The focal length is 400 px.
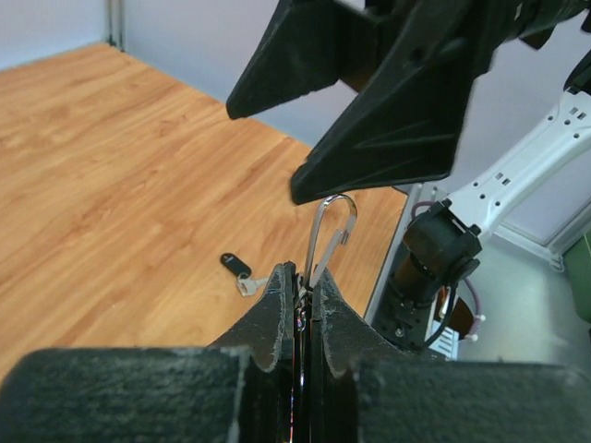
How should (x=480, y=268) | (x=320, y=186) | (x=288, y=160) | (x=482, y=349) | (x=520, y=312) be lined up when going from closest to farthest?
(x=320, y=186), (x=482, y=349), (x=520, y=312), (x=480, y=268), (x=288, y=160)

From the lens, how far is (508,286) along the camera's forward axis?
64.8 cm

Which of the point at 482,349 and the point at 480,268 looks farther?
the point at 480,268

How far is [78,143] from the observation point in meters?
0.60

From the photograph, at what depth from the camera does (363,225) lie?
65.6cm

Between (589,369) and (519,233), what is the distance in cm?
27.9

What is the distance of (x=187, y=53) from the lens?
85.7cm

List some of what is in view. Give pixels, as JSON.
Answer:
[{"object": "keyring", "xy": [331, 233]}]

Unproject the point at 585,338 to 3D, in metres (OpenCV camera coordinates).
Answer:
(0.457, 0.184, 0.607)

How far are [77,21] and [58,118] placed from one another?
285mm

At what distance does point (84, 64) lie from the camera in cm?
76.6

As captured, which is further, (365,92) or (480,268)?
(480,268)

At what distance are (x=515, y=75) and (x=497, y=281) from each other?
33.8 cm

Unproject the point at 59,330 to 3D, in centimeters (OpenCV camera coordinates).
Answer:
(-23.7, 11.0, 40.3)

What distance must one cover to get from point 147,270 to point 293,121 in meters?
0.49

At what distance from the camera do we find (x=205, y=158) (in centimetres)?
66.4

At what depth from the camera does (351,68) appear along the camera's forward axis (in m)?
0.24

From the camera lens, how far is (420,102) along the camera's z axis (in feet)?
0.57
